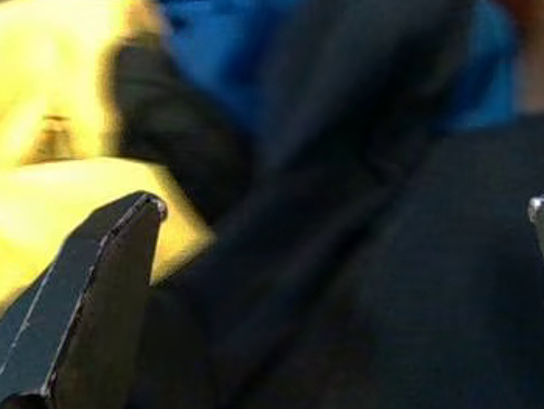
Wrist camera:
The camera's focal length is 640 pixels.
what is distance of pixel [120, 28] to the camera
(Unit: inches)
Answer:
11.0
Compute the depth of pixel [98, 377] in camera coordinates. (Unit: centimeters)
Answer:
8.4
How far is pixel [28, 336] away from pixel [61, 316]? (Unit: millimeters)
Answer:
4
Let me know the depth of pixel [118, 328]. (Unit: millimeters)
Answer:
92
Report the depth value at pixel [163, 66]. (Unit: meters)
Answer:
0.262
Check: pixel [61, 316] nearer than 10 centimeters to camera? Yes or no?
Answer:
Yes
